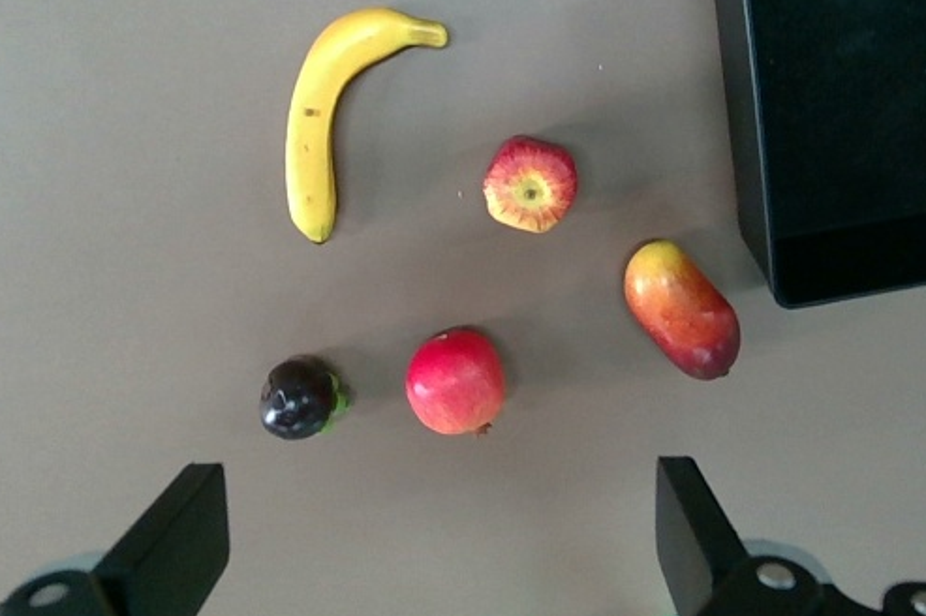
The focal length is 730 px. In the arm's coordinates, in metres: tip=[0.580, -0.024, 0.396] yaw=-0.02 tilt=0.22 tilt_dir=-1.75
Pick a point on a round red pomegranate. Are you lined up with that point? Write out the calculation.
Round red pomegranate: pixel (455, 372)
Going straight down, the gripper lands at: (496, 123)
Error right in the picture: about -0.032 m
Error up in the picture: about -0.178 m
Picture right, in the arm's axes = (cos(yaw), sin(yaw)) = (cos(-0.02), sin(-0.02)) = (1.000, -0.020)
Picture up, in the arm's axes = (-sin(yaw), cos(yaw)) = (0.020, 1.000)
Move = error right * picture right + error up * picture up = -0.032 * (1.000, -0.020) + (-0.178) * (0.020, 1.000) = (-0.036, -0.177) m
Target = tip + move = (0.580, -0.024) + (-0.036, -0.177) = (0.544, -0.201) m
Distance to move = sqrt((-0.036)^2 + (-0.177)^2) = 0.181 m
Lined up (within 0.02 m)? 0.181 >= 0.02, so no
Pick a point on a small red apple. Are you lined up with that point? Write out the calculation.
Small red apple: pixel (530, 184)
Going straight down, the gripper lands at: (496, 123)
Error right in the picture: about 0.024 m
Error up in the picture: about -0.032 m
Picture right, in the arm's axes = (cos(yaw), sin(yaw)) = (cos(-0.02), sin(-0.02)) = (1.000, -0.020)
Picture up, in the arm's axes = (-sin(yaw), cos(yaw)) = (0.020, 1.000)
Move = error right * picture right + error up * picture up = 0.024 * (1.000, -0.020) + (-0.032) * (0.020, 1.000) = (0.023, -0.032) m
Target = tip + move = (0.580, -0.024) + (0.023, -0.032) = (0.603, -0.056) m
Distance to move = sqrt(0.023^2 + (-0.032)^2) = 0.039 m
Lined up (within 0.02 m)? 0.039 >= 0.02, so no
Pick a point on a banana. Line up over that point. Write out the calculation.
Banana: pixel (367, 34)
Going straight down, the gripper lands at: (496, 123)
Error right in the picture: about -0.087 m
Error up in the picture: about 0.069 m
Picture right, in the arm's axes = (cos(yaw), sin(yaw)) = (cos(-0.02), sin(-0.02)) = (1.000, -0.020)
Picture up, in the arm's axes = (-sin(yaw), cos(yaw)) = (0.020, 1.000)
Move = error right * picture right + error up * picture up = -0.087 * (1.000, -0.020) + 0.069 * (0.020, 1.000) = (-0.086, 0.071) m
Target = tip + move = (0.580, -0.024) + (-0.086, 0.071) = (0.494, 0.047) m
Distance to move = sqrt((-0.086)^2 + 0.071^2) = 0.112 m
Lined up before moving (within 0.02 m)? 0.112 >= 0.02, so no
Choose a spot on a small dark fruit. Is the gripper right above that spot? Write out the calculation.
Small dark fruit: pixel (305, 395)
Going straight down, the gripper lands at: (496, 123)
Error right in the picture: about -0.153 m
Error up in the picture: about -0.205 m
Picture right, in the arm's axes = (cos(yaw), sin(yaw)) = (cos(-0.02), sin(-0.02)) = (1.000, -0.020)
Picture up, in the arm's axes = (-sin(yaw), cos(yaw)) = (0.020, 1.000)
Move = error right * picture right + error up * picture up = -0.153 * (1.000, -0.020) + (-0.205) * (0.020, 1.000) = (-0.157, -0.202) m
Target = tip + move = (0.580, -0.024) + (-0.157, -0.202) = (0.423, -0.226) m
Distance to move = sqrt((-0.157)^2 + (-0.202)^2) = 0.256 m
Lined up (within 0.02 m)? 0.256 >= 0.02, so no
